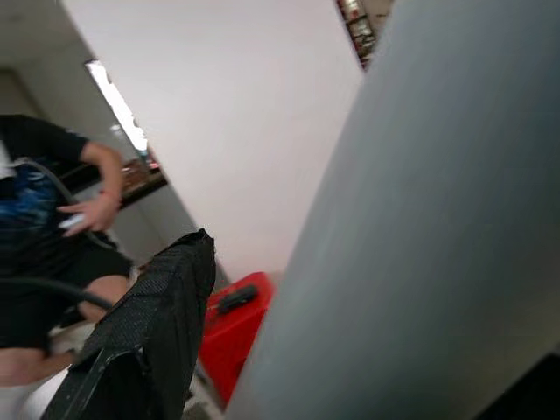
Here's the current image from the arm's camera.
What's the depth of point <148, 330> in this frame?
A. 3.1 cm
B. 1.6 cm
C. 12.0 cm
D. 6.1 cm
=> D.
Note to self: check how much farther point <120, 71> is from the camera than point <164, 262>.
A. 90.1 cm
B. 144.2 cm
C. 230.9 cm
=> A.
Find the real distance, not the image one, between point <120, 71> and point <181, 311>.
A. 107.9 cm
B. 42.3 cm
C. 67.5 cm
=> A.
